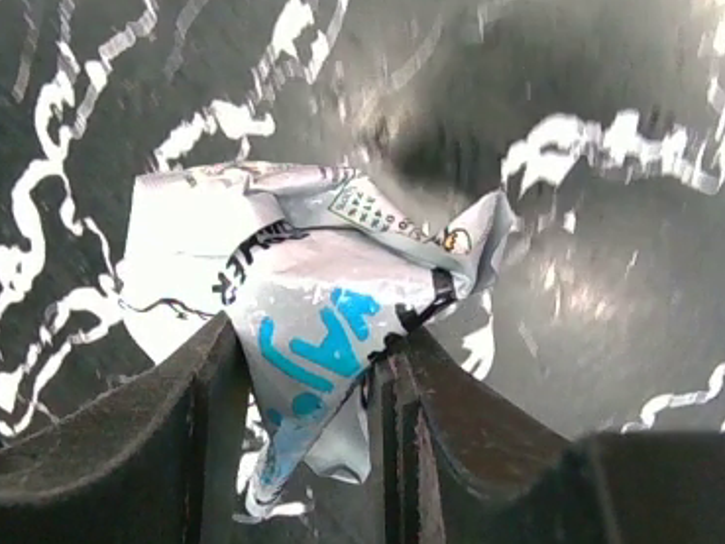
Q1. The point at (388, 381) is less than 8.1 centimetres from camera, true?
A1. no

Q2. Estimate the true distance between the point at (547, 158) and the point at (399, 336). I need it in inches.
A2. 5.1 inches

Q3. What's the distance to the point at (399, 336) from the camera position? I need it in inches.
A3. 4.9 inches

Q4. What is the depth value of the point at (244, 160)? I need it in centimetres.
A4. 26.9 centimetres

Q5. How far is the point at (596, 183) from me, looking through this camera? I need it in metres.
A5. 0.235 metres

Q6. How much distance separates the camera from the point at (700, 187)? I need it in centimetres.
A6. 22.6 centimetres

